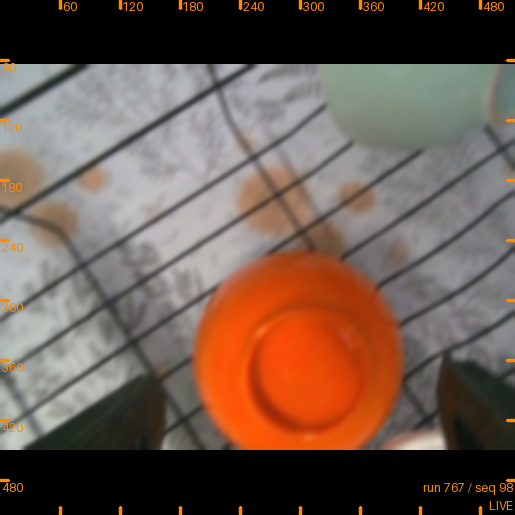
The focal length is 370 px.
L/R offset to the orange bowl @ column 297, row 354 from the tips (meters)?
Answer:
left by 0.001 metres
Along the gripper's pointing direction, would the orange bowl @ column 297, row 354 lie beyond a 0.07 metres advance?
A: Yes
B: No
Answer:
B: No
